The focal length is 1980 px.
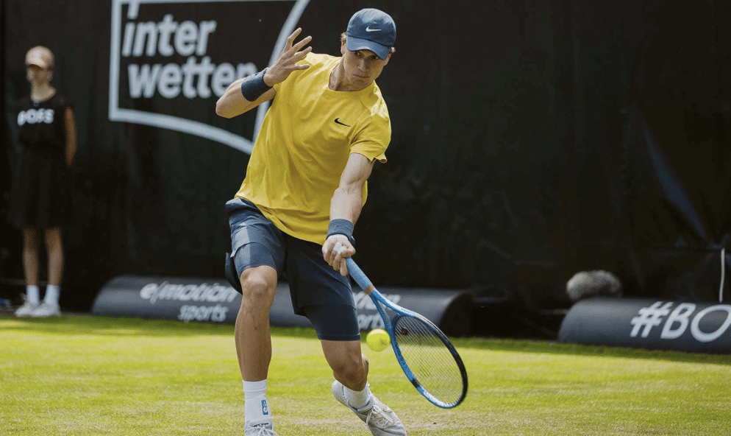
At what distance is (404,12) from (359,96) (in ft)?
24.1

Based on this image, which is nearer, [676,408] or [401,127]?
[676,408]

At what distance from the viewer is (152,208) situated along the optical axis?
16.4 meters

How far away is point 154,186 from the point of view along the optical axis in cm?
1642

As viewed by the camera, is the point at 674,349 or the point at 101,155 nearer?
the point at 674,349

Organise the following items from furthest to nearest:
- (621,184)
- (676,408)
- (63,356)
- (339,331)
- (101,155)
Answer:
(101,155) → (621,184) → (63,356) → (676,408) → (339,331)

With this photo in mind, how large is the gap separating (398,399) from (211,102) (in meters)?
7.07

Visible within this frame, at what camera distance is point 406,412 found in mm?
8656

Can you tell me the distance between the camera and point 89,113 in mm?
16844

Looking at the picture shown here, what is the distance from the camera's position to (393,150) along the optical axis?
14.9 m

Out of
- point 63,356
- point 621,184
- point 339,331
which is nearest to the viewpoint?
point 339,331

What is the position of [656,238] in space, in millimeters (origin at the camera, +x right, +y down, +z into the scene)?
(1971, 142, 13422)

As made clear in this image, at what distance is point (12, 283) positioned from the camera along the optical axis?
17.4m

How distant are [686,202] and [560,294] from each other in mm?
1194

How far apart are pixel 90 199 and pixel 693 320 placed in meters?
6.52

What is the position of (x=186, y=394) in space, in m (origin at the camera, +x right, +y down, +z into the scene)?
(-0.84, 0.83, 9.33)

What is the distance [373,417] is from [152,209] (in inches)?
365

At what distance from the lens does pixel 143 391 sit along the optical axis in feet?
31.0

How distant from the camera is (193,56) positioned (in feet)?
52.7

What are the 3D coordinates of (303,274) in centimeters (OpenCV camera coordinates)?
(-23, 21, 729)

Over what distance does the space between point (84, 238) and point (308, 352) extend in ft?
17.2

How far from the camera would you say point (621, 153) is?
13539mm

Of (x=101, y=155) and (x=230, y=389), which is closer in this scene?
(x=230, y=389)
